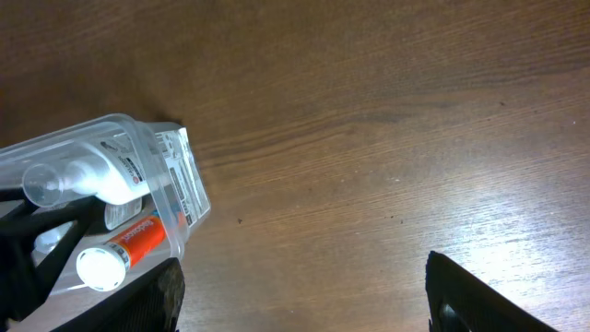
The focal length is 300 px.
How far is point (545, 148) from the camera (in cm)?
28.3
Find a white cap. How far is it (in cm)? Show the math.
Pixel: (101, 268)
Edge pixels: (81, 278), (121, 258)
Size in pixels = √((121 − 81)² + (278 − 258)²) = 45 px
Real size ≈ 2.9 cm
Depth = focal length × real size / size in pixels = 300 × 2.9 / 45 = 19.3 cm
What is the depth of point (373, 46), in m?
0.285
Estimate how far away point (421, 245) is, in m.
0.317
